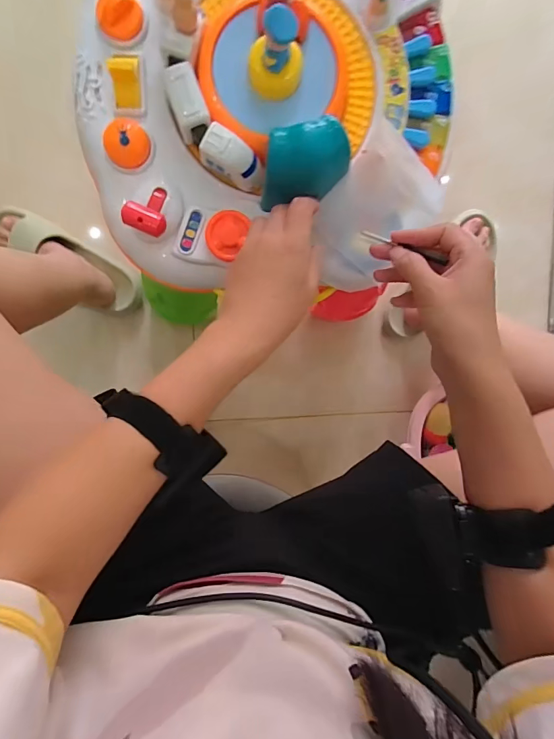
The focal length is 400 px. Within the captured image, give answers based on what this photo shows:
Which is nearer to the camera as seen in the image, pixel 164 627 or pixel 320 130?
pixel 164 627

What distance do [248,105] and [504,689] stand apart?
0.483 meters

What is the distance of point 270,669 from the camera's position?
0.236 m

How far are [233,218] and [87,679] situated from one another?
374mm

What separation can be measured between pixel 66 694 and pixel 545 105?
100.9 centimetres

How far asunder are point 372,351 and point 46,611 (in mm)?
636

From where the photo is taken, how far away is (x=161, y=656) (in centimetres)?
26.9

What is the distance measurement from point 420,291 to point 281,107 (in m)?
0.223

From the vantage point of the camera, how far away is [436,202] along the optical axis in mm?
406

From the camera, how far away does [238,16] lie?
35.1cm

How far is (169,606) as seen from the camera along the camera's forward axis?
0.312 metres

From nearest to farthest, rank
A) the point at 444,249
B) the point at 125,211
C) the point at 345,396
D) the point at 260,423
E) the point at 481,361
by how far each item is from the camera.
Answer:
the point at 481,361 < the point at 444,249 < the point at 125,211 < the point at 260,423 < the point at 345,396

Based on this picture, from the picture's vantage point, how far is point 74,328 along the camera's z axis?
67.4 centimetres

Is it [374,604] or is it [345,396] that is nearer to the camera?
[374,604]

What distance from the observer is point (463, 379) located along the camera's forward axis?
0.284 meters

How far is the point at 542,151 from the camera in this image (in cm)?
70.8

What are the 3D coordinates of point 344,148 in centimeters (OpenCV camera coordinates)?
(5.8, -19.0, 34.3)

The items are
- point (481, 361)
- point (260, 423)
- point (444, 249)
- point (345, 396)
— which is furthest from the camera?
point (345, 396)

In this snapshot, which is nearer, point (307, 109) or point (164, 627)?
point (164, 627)

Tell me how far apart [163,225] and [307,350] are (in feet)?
1.268

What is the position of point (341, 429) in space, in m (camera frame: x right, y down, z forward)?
(0.124, 0.115, 0.769)

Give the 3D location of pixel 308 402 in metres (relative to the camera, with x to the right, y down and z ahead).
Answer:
(0.057, 0.060, 0.728)

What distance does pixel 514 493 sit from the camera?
266 mm
